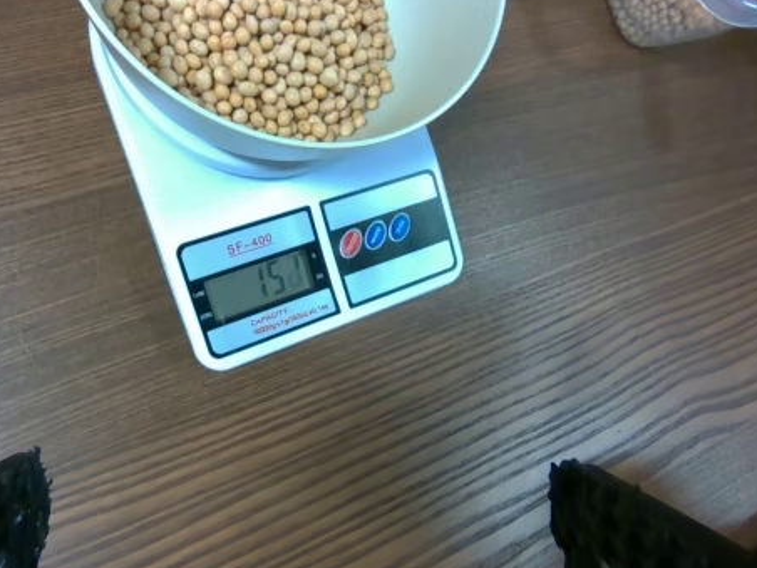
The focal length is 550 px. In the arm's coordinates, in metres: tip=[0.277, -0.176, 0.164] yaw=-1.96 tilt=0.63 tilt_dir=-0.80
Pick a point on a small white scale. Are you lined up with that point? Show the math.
Small white scale: pixel (295, 252)
Going straight down, the gripper lands at: (210, 402)
Error right in the image ≈ 0.036 m
Error up in the image ≈ 0.072 m
Image right, in the arm's axes = (cos(yaw), sin(yaw)) = (cos(-1.96), sin(-1.96)) = (-0.379, -0.925)
Image up, in the arm's axes = (-sin(yaw), cos(yaw)) = (0.925, -0.379)
Move = error right × image right + error up × image up = 0.036 × (-0.379, -0.925) + 0.072 × (0.925, -0.379) = (0.053, -0.061) m
Target = tip + move = (0.277, -0.176) + (0.053, -0.061) = (0.330, -0.237) m
Distance to move = √(0.053² + (-0.061)²) = 0.081 m
Lined up (within 0.02 m)? 0.081 ≥ 0.02, so no
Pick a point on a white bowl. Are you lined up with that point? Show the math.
White bowl: pixel (442, 22)
Going straight down, the gripper lands at: (210, 402)
Error right in the image ≈ 0.085 m
Error up in the image ≈ 0.166 m
Image right, in the arm's axes = (cos(yaw), sin(yaw)) = (cos(-1.96), sin(-1.96)) = (-0.379, -0.925)
Image up, in the arm's axes = (-sin(yaw), cos(yaw)) = (0.925, -0.379)
Move = error right × image right + error up × image up = 0.085 × (-0.379, -0.925) + 0.166 × (0.925, -0.379) = (0.121, -0.142) m
Target = tip + move = (0.277, -0.176) + (0.121, -0.142) = (0.398, -0.318) m
Distance to move = √(0.121² + (-0.142)²) = 0.187 m
Lined up (within 0.02 m)? 0.187 ≥ 0.02, so no
